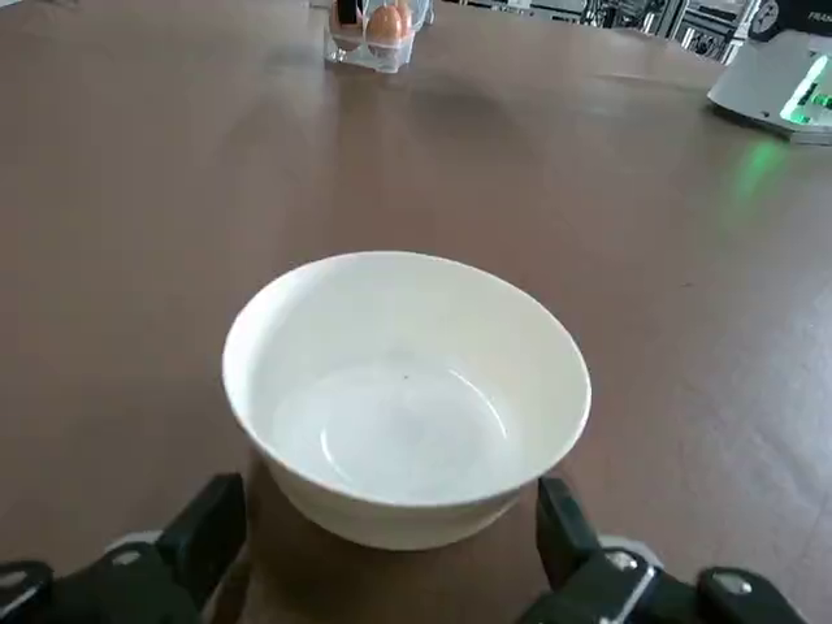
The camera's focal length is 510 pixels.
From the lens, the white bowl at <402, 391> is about 0.20 m away.
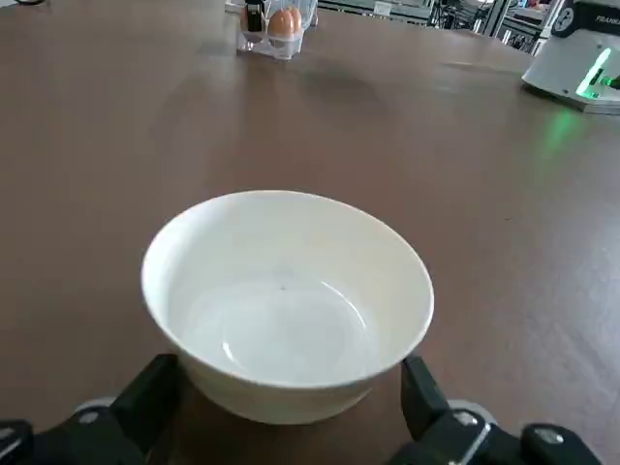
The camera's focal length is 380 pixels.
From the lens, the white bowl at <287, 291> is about 0.20 m away.
